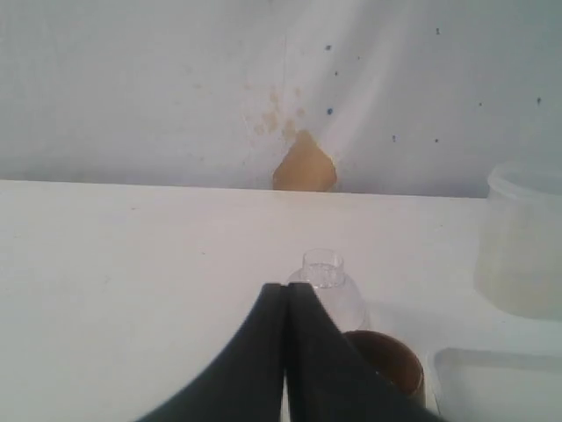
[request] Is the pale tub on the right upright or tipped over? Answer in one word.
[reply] Upright
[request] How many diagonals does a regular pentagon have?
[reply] A regular pentagon has five diagonals.
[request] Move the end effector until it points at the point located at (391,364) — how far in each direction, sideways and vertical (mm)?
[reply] 76 to the right, 147 down
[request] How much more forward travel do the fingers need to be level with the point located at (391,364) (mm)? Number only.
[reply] 141
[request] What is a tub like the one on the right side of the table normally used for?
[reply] It is normally used for holding or storing things.
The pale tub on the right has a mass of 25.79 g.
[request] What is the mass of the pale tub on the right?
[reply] The pale tub on the right has a mass of 25.79 g.
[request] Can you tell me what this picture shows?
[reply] A dark pointed gripper reaches over a white table that holds a clear bottle-shaped object, a dark brown round object, a pale tub and a white tray, with a tan cone-like shape at the back edge.
